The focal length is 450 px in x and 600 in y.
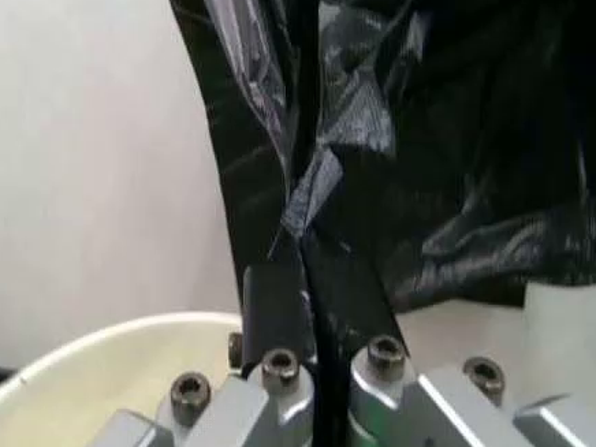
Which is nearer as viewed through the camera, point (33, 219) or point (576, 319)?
point (576, 319)

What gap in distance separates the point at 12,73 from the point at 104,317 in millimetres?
295

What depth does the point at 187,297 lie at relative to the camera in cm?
60.8

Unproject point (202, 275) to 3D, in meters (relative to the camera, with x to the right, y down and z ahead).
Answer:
(-0.130, 0.053, 0.594)

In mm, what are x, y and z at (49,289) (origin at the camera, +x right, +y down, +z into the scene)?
(-396, 78, 669)

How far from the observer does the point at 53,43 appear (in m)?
0.567

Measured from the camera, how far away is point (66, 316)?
0.675 metres

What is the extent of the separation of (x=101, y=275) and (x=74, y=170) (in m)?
0.122

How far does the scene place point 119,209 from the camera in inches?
23.74

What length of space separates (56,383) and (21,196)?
0.416 meters

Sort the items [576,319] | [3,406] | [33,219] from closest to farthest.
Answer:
1. [3,406]
2. [576,319]
3. [33,219]

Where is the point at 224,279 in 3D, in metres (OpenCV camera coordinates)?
(-0.099, 0.056, 0.587)

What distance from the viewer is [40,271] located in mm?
666

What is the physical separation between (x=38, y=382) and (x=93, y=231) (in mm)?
337

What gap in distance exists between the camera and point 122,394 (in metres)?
0.351

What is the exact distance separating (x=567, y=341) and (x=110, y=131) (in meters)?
0.578

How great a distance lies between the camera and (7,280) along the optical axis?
688mm

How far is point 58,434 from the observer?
0.321m

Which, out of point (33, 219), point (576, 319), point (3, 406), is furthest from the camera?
point (33, 219)

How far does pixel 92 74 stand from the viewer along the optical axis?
0.564 meters

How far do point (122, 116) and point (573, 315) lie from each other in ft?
1.823

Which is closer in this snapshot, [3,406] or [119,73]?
[3,406]

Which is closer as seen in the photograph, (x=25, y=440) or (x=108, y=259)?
(x=25, y=440)
